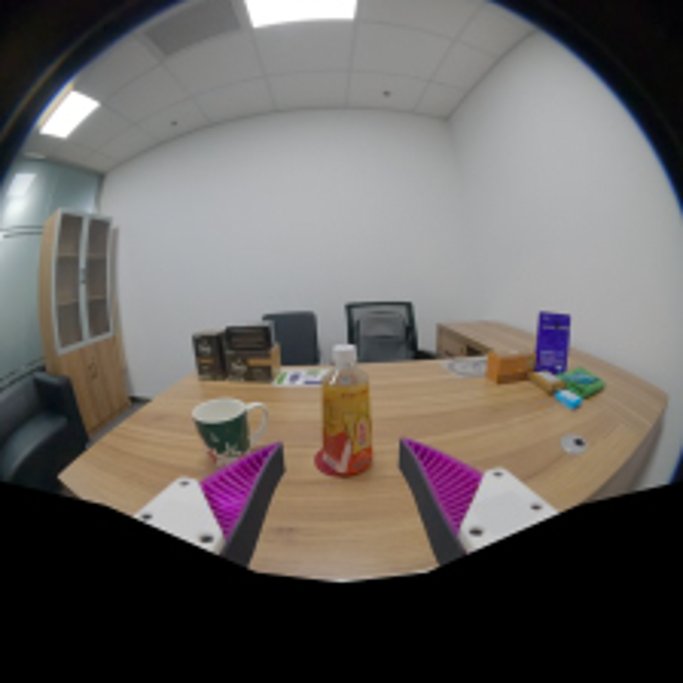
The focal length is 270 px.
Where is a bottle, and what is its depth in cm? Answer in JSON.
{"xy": [346, 416], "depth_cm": 33.0}
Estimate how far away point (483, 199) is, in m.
1.566
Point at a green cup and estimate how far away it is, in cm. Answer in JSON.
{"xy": [221, 428], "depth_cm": 33.1}
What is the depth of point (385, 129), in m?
1.675
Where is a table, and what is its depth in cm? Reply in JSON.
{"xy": [458, 422], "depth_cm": 47.9}
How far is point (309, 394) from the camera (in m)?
0.656
